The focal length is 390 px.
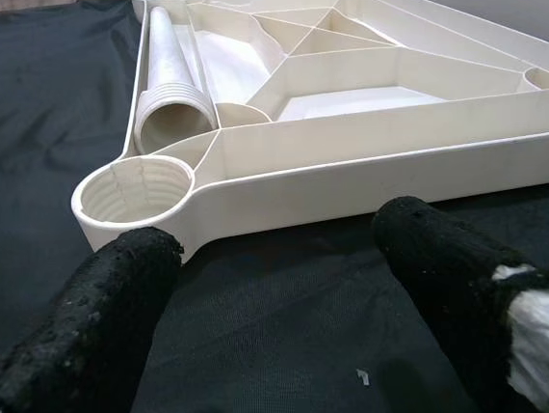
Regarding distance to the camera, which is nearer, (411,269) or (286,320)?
(411,269)

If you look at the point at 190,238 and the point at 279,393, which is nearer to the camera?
the point at 279,393

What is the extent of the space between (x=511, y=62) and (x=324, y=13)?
22.3cm

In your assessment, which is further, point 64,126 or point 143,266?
point 64,126

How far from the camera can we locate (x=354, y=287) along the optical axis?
0.17 metres

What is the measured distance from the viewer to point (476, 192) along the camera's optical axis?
20.7cm

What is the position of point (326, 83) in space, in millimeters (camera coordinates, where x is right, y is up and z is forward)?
(44, 103, 328)

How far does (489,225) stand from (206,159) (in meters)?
0.15

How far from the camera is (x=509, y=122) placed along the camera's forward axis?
0.24 meters

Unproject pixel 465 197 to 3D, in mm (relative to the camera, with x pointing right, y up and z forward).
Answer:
(104, 5, 214)

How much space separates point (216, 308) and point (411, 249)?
100mm

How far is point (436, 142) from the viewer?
0.23 metres

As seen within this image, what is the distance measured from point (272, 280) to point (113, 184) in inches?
3.37

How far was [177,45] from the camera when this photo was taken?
343 mm

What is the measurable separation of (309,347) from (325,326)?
0.01 m

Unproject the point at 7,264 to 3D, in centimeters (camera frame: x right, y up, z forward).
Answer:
(-13.0, -2.8, 18.9)

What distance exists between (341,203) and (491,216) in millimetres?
80

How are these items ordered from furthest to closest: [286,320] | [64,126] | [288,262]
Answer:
[64,126] → [288,262] → [286,320]

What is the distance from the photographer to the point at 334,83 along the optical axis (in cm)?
33.0

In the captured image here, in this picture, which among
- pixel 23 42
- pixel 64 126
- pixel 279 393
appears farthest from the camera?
pixel 23 42

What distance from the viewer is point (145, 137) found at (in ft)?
0.70

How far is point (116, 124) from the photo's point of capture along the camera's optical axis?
30.1 cm

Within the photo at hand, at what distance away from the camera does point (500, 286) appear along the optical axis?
0.06 m
